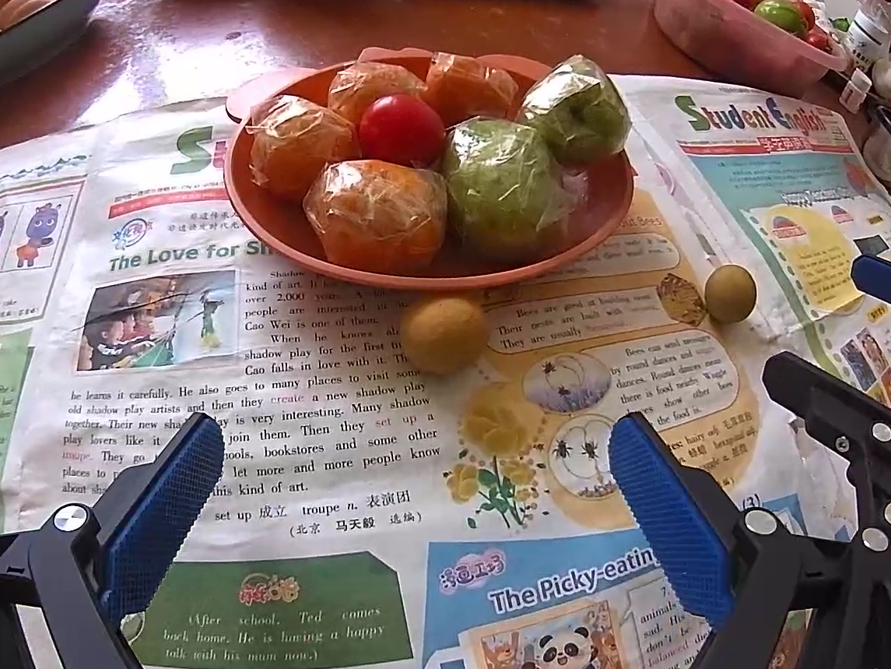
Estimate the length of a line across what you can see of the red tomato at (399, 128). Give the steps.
Actual size: about 3.1 cm
Endpoints: (360, 121), (445, 138)
Size in pixels = sqrt((445 - 360)^2 + (138 - 121)^2) = 87 px
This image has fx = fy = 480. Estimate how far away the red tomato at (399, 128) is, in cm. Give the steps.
Distance from the camera = focal length * actual size / size in pixels = 480 * 3.1 / 87 = 17.1 cm
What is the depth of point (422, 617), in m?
0.11
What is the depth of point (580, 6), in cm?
35.8
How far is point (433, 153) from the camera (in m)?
0.16
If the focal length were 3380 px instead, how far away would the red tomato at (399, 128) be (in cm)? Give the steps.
Distance from the camera = focal length * actual size / size in pixels = 3380 * 3.1 / 87 = 120.4 cm
